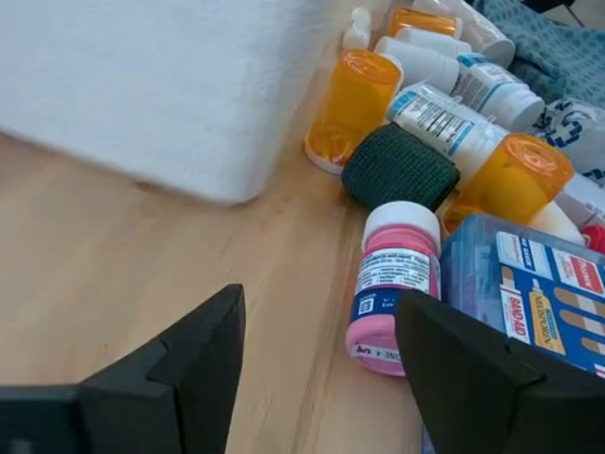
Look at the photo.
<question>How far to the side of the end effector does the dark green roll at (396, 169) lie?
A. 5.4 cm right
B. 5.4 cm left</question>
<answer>A</answer>
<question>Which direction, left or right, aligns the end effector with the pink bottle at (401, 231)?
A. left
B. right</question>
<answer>B</answer>
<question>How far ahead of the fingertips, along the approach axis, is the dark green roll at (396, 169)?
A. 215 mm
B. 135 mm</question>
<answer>B</answer>
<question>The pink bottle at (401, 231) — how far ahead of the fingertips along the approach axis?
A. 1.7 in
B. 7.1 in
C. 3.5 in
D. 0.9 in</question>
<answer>C</answer>
